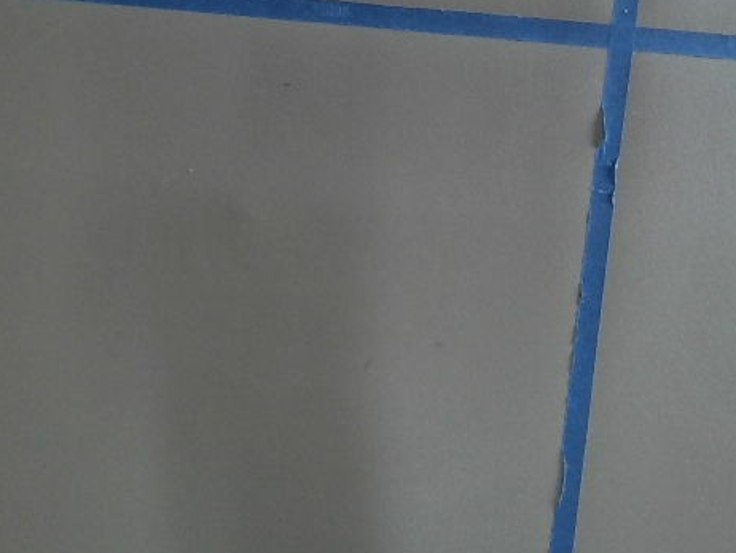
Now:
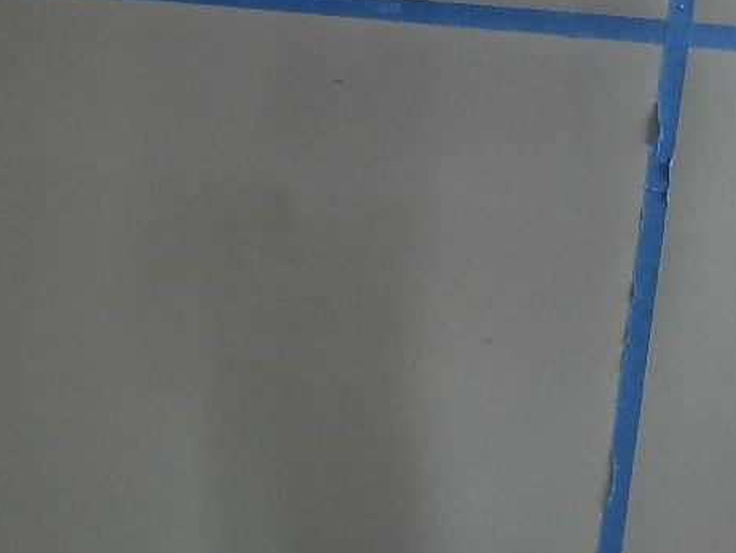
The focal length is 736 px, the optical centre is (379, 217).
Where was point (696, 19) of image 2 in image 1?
[640, 24]
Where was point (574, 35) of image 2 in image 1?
[520, 39]
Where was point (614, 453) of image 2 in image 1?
[564, 453]
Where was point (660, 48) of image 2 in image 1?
[604, 52]
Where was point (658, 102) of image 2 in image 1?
[603, 106]
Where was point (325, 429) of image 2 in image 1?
[277, 435]
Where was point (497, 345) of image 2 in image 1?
[448, 347]
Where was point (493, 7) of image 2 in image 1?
[440, 11]
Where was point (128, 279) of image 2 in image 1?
[74, 287]
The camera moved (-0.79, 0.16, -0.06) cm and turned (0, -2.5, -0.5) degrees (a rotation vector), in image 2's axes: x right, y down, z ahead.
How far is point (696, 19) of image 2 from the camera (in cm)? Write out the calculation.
In image 1: (640, 24)
Lens distortion: small
Corrected for the turn = (640, 24) rotated by (0, 2.5, 0.5) degrees = (678, 23)
Shift in x = 678 - 696 = -18 px
Pixels from centre = 678 - 379 = 299 px
Depth = (focal length * move right - pixels from centre * move ahead) / shift = (736 * (-0.79) - 299 * (-0.06)) / (-18) = (-581.44 - (-17.94)) / (-18) = -563.5 / (-18) = 31.3 cm
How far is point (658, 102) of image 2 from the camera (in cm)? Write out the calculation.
In image 1: (603, 106)
Lens distortion: small
Corrected for the turn = (603, 106) rotated by (0, 2.5, 0.5) degrees = (640, 107)
Shift in x = 640 - 658 = -18 px
Pixels from centre = 640 - 379 = 261 px
Depth = (focal length * move right - pixels from centre * move ahead) / shift = (736 * (-0.79) - 261 * (-0.06)) / (-18) = (-581.44 - (-15.66)) / (-18) = -565.78 / (-18) = 31.4 cm
